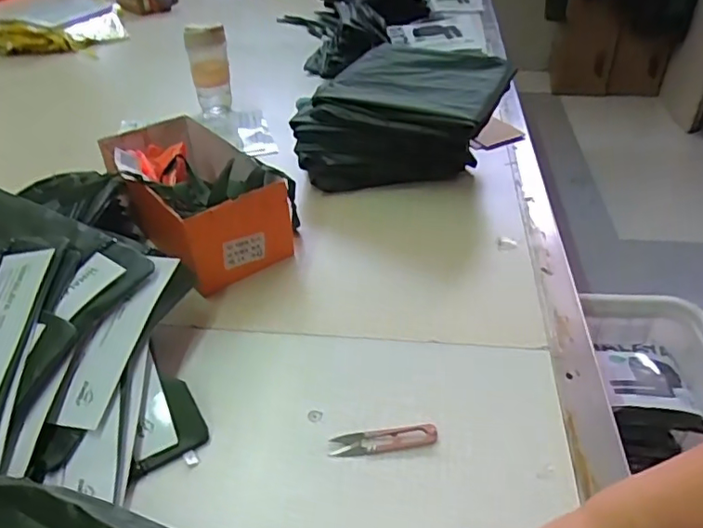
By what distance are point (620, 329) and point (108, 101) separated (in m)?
1.544

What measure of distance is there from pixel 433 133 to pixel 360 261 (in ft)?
0.799

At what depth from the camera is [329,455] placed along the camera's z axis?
53.8 centimetres

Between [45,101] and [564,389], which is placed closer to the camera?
[564,389]

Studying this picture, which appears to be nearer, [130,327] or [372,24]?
[130,327]

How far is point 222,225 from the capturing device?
0.690 m

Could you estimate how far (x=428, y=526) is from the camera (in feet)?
1.578

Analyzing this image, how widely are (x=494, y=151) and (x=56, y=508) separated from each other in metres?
0.904

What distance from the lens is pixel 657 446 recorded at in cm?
130.1

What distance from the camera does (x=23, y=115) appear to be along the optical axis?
1.675 metres

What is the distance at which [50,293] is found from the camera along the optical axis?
1.955 feet

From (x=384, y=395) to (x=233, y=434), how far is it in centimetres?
15.7

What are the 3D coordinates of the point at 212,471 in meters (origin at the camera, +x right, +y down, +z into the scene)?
(-0.129, 0.192, 0.526)

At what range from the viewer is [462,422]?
56.4 cm

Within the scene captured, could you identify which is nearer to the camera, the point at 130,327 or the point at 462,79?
the point at 130,327

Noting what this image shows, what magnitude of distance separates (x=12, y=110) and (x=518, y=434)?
1720mm

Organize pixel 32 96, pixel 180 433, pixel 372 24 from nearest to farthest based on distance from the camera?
pixel 180 433 → pixel 372 24 → pixel 32 96

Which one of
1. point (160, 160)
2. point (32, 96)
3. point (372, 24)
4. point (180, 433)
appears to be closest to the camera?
point (180, 433)

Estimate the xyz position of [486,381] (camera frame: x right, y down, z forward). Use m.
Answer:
(0.144, 0.125, 0.606)

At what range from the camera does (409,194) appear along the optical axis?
37.30 inches

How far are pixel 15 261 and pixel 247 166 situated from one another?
0.315 m

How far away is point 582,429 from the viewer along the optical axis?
55.6cm

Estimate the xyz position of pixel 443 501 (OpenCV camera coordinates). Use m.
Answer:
(0.081, 0.209, 0.499)
